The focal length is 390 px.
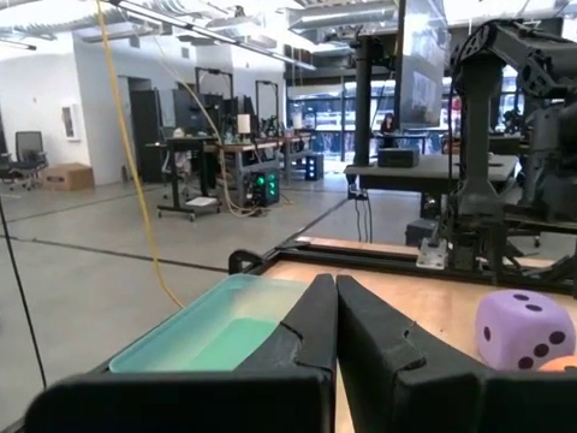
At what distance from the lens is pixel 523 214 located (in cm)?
42.3

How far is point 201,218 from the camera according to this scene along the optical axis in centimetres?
469.3

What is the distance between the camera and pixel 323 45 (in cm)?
581.3

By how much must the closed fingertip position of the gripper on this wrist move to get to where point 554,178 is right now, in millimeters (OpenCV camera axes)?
(263, -59, 285)

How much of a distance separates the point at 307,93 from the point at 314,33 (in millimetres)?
912

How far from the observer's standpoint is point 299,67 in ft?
19.57

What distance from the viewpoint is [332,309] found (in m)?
0.08

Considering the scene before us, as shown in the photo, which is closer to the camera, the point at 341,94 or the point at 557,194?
the point at 557,194

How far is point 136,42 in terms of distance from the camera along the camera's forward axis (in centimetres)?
602.1

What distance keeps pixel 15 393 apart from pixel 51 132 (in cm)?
568.0

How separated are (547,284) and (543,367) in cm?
37.4

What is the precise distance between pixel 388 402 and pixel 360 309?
2.3cm

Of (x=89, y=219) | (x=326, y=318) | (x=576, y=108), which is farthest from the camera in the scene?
(x=89, y=219)

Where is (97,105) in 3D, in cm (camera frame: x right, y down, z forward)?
(-307.0, -179.1, 632.9)

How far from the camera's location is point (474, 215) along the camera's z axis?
439mm

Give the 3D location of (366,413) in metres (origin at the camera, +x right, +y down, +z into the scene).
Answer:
(0.015, 0.038, 0.075)

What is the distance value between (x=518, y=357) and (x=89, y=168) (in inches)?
271.68

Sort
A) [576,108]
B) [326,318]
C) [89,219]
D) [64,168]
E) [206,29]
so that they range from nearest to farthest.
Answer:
[326,318]
[576,108]
[89,219]
[206,29]
[64,168]

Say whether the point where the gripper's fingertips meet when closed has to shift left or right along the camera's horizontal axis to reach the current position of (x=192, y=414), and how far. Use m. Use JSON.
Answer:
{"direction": "left", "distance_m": 0.022}

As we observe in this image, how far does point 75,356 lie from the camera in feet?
6.58

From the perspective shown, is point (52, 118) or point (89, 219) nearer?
point (89, 219)

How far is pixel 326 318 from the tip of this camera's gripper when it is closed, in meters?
0.03

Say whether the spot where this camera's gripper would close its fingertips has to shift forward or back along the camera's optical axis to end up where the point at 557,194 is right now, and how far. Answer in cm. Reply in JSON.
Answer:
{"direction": "forward", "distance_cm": 27.9}

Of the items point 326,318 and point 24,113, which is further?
point 24,113

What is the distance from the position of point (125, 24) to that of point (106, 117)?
1.49m

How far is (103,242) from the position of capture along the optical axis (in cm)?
385.1

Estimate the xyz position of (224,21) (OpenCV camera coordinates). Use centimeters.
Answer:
(-92.5, -281.4, 563.4)
